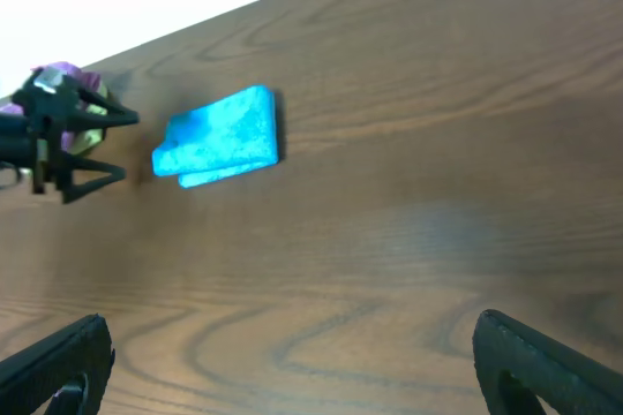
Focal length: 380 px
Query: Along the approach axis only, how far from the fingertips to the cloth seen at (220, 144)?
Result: 36.0 cm
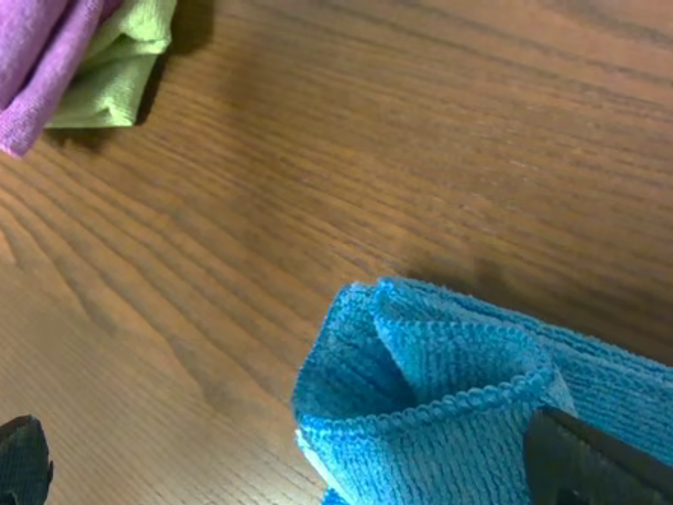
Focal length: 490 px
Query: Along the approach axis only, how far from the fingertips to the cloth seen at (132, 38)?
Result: 22.8 cm
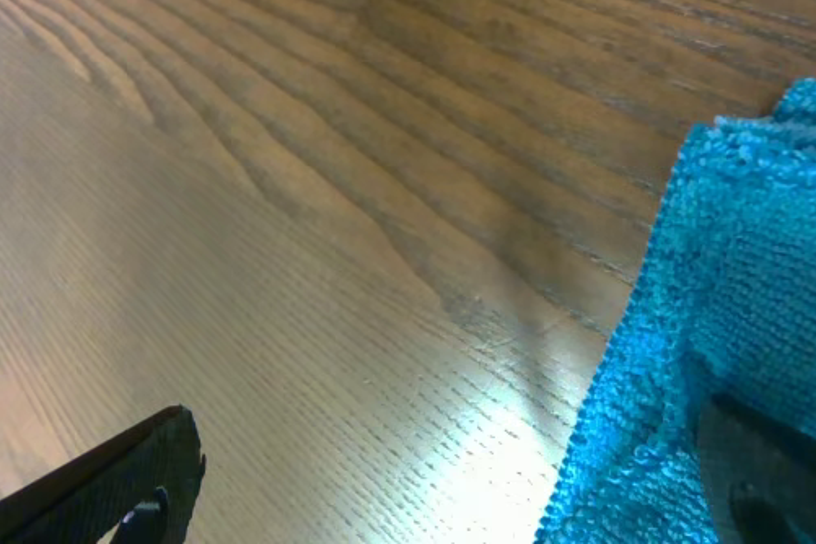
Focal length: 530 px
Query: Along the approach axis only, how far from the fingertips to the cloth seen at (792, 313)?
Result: 1.1 cm
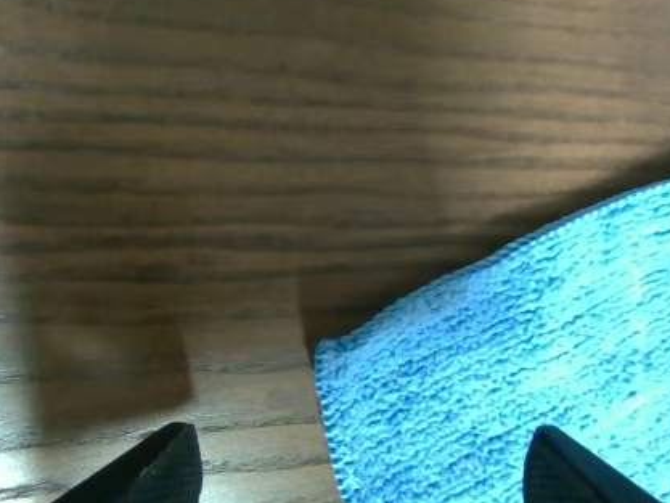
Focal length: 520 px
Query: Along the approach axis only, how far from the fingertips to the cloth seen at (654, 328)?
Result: 5.5 cm
